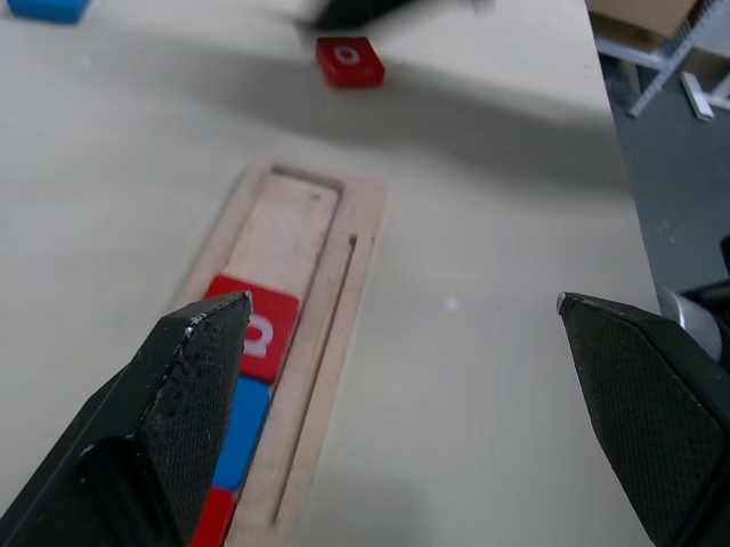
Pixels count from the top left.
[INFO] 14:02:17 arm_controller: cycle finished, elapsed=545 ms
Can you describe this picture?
Looking out between two black gripper fingers, the picture shows a pale tabletop with a wooden tray holding red and blue blocks, and more blocks lying further away.
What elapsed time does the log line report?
545 ms
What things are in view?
A light tabletop, a wooden tray, red and blue blocks, black gripper fingers, and a blurry dark shape at the top.
Determine the distance from the spot at column 183, row 274 to the tray at column 298, row 331.
48 mm
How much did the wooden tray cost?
Can't tell from the photo.
